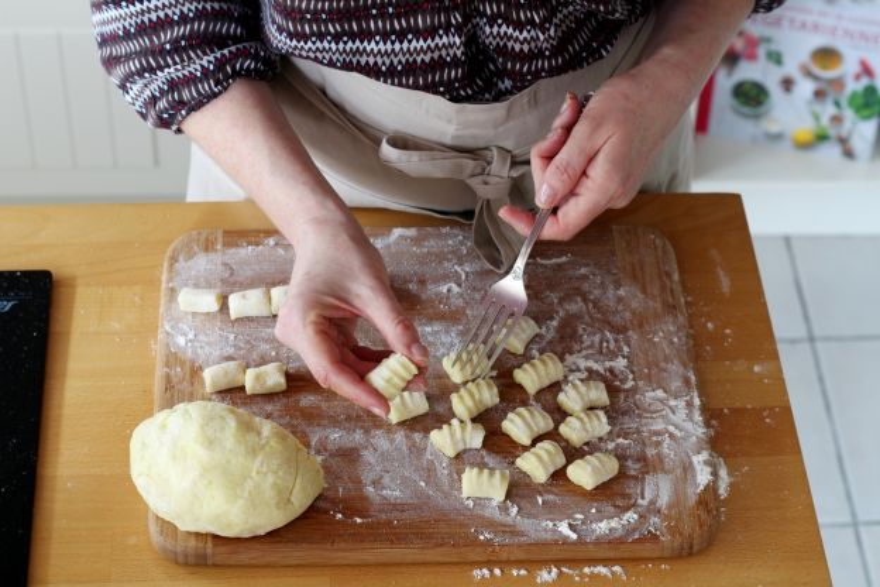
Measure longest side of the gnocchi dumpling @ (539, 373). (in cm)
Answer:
3 centimetres
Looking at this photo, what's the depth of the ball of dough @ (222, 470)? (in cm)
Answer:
109 centimetres
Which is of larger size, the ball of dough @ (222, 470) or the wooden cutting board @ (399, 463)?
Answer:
the wooden cutting board
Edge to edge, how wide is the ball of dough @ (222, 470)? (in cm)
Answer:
8 centimetres
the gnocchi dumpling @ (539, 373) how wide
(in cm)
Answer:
2 centimetres
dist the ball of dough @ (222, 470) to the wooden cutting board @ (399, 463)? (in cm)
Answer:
12 centimetres
